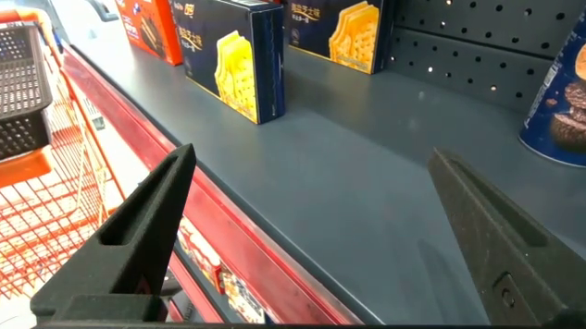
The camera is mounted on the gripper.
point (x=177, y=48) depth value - 45.3 centimetres.
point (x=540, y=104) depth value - 25.6 centimetres.
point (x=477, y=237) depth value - 8.9 centimetres.
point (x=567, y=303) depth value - 6.2 centimetres.
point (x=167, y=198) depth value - 9.3 centimetres.
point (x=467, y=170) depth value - 10.2 centimetres.
